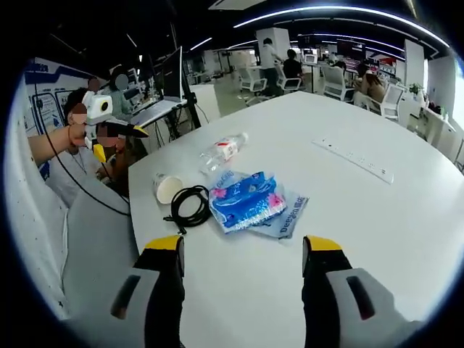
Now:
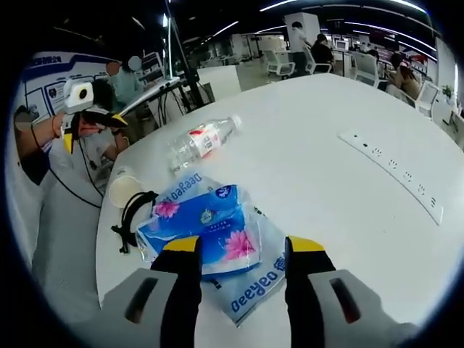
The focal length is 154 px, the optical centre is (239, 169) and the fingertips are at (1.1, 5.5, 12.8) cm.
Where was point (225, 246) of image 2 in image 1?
[267, 201]
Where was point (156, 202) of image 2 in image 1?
[208, 190]
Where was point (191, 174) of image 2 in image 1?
[226, 171]
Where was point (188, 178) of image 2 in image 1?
[226, 173]
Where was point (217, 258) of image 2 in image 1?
[264, 209]
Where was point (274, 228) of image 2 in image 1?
[288, 190]
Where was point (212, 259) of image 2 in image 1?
[261, 210]
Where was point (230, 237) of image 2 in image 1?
[269, 196]
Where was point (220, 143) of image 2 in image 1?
[237, 152]
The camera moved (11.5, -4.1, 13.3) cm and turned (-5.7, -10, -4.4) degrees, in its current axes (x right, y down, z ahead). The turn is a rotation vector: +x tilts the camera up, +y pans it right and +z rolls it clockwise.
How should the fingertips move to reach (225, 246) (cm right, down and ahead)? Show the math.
In image 1: (267, 201)
Lens distortion: small
Corrected for the turn = (267, 201) rotated by (5.7, 10, 4.4) degrees = (293, 190)
Parallax in x = 293 - 225 = 68 px
Pixels from centre = 293 - 239 = 54 px
Depth = (focal length * move right - pixels from centre * move ahead) / parallax = (154 * 11.5 - 54 * 13.3) / 68 = (1771 - 718.2) / 68 = 1052.8 / 68 = 15.5 cm
Right of the camera ~ -1.6 cm
Down from the camera ~ 8.6 cm
Offset = (right, down, depth) - fingertips = (-1.6, 8.6, 15.5) - (1.1, 5.5, 12.8) = (-2.7, 3.1, 2.7) cm
Between the fingers? no
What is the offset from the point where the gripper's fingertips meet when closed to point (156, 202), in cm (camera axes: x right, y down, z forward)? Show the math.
In image 1: (208, 190)
Lens distortion: too large to triangulate
Depth by eye ~ 20.5 cm
Right of the camera ~ -12.6 cm
Down from the camera ~ 5.0 cm
Offset = (right, down, depth) - fingertips = (-12.6, 5.0, 20.5) - (1.1, 5.5, 12.8) = (-13.7, -0.5, 7.7) cm
Between the fingers? no
